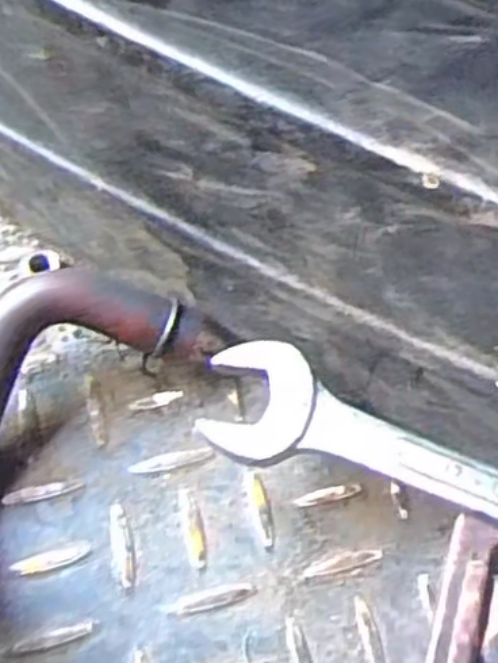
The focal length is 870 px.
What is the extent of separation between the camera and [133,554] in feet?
0.849

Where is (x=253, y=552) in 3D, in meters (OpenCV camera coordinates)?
(0.002, 0.063, 0.259)

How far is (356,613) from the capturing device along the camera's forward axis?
25.2 centimetres

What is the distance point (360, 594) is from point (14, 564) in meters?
0.096

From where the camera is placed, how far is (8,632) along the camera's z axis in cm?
25.0

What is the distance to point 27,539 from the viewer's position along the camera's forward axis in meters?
0.260

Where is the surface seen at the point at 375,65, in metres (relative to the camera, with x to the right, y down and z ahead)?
(0.024, -0.051, 0.160)

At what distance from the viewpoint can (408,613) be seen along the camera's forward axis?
0.252 m

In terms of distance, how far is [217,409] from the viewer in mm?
277

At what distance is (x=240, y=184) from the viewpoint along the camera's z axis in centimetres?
21.1

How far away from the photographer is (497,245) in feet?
0.595

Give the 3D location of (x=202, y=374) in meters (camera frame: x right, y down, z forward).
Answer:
(-0.014, 0.013, 0.281)

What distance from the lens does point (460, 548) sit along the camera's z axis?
9.19 inches
